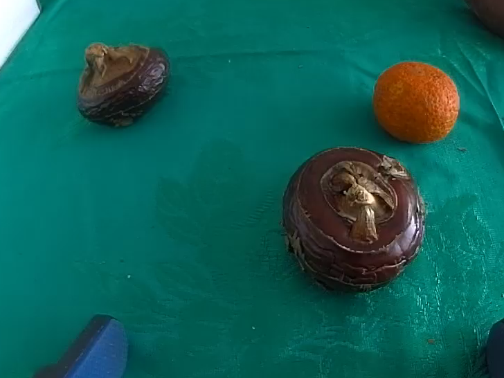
viewer distance to the orange near column 416, row 102 (cm): 14.2
the orange near column 416, row 102 width, estimated (cm): 3.2
